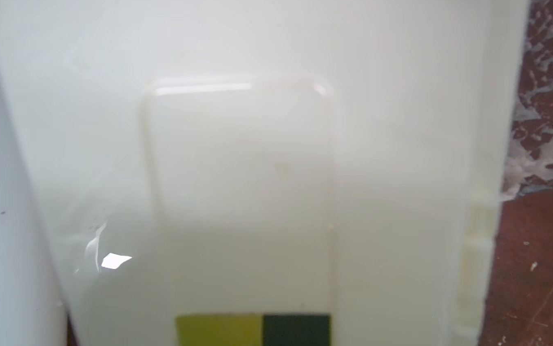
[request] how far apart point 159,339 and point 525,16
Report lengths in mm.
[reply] Around 165 mm.
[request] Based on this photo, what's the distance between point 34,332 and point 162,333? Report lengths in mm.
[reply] Around 189 mm.
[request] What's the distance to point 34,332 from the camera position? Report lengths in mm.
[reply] Around 179 mm.
